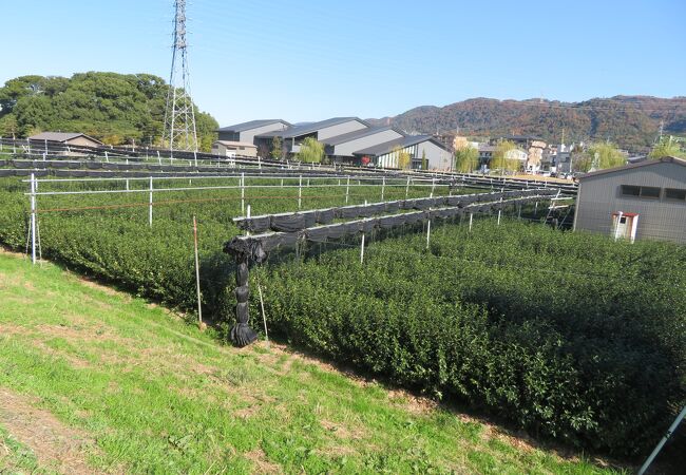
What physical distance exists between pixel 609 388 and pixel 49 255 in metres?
12.3

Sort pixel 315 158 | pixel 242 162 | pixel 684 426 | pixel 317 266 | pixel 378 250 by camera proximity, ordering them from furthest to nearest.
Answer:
pixel 315 158 > pixel 242 162 > pixel 378 250 > pixel 317 266 > pixel 684 426

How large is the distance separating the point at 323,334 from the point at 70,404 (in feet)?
12.6

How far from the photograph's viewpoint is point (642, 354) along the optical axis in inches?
253

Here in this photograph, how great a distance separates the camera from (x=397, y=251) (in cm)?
1223

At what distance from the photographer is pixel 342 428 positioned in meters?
5.98

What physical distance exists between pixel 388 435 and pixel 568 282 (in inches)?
233

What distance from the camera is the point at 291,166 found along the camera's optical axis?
46.6 m

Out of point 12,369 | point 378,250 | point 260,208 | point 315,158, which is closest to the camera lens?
point 12,369

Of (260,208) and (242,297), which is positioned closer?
(242,297)

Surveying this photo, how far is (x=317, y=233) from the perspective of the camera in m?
11.1

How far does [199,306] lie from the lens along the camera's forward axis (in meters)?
9.09

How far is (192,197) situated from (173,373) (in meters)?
14.0

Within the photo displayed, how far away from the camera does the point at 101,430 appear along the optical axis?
4.53 m

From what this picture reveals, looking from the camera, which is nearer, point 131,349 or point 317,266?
point 131,349

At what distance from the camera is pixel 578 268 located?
40.5ft

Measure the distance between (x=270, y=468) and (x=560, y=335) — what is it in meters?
4.28

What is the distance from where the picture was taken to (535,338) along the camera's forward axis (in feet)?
21.8

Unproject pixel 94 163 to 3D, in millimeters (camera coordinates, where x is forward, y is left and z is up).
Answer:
(24703, 12257, 3669)

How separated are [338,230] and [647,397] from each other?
7.15 m

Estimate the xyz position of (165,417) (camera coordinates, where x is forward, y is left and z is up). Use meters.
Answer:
(5.21, 1.85, -1.87)

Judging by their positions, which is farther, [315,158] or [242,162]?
[315,158]

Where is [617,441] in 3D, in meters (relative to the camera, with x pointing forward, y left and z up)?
(5.90, -3.24, -2.40)
